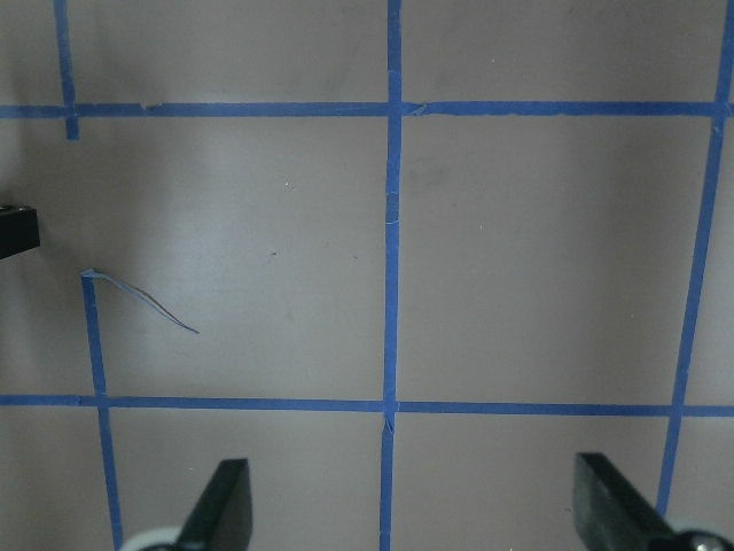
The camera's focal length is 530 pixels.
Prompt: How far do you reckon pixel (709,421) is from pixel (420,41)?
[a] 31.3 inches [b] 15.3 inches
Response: b

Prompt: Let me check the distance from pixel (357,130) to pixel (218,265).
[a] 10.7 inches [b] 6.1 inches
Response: b

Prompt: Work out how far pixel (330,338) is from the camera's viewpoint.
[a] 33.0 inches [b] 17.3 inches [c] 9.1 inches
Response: b

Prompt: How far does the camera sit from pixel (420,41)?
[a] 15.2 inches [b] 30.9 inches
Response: a

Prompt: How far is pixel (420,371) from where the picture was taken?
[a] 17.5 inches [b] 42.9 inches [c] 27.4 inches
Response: a

